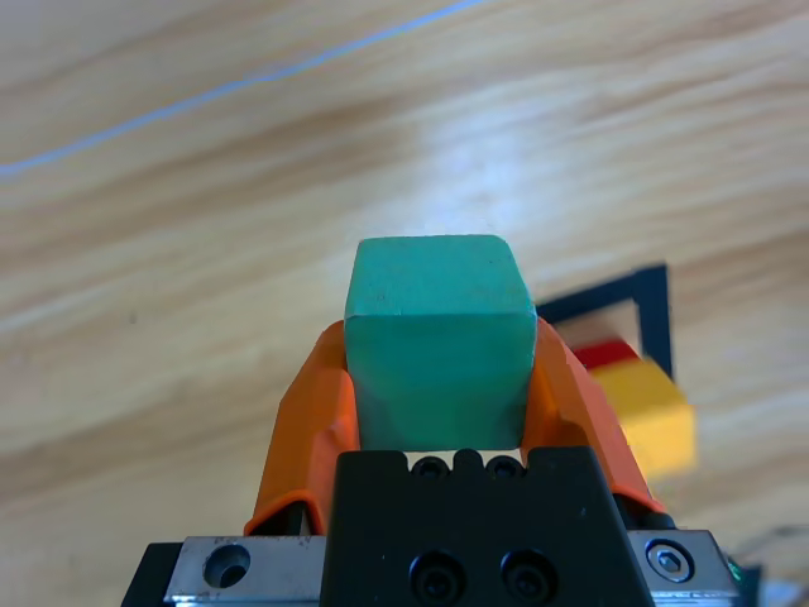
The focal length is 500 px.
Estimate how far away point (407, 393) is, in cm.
11.7
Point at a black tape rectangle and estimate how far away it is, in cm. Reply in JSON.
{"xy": [626, 292], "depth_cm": 28.0}
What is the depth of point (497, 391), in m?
0.12
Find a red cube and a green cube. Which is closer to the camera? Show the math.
Red cube: pixel (604, 353), depth: about 28.4 cm
Green cube: pixel (436, 338), depth: about 10.9 cm
Compare the depths: 10.9 < 28.4
Closer: green cube
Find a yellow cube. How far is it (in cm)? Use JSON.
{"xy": [647, 416], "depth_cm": 22.3}
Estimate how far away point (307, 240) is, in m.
0.25
